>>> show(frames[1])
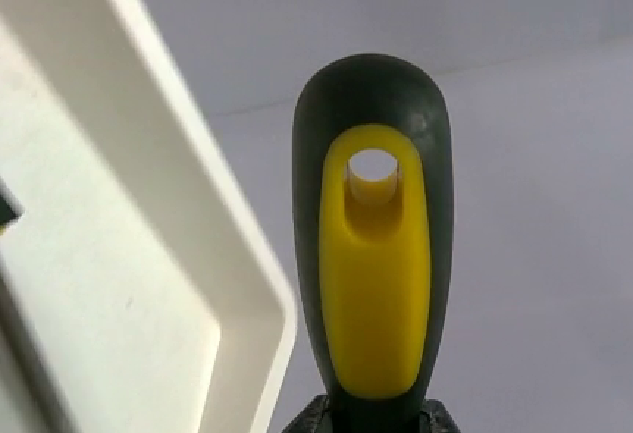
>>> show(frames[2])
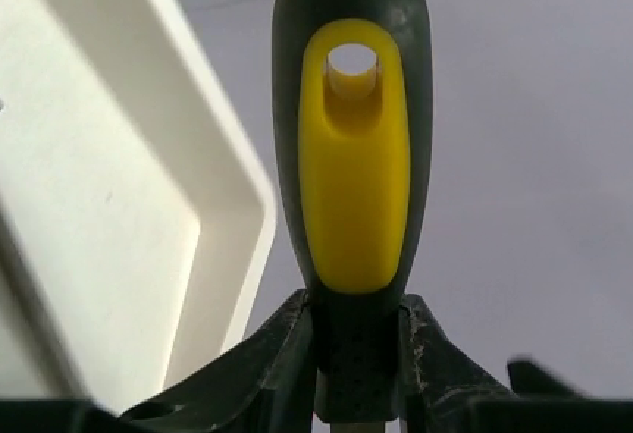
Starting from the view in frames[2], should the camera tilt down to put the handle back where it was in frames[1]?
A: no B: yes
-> A
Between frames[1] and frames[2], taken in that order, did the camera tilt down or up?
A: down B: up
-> A
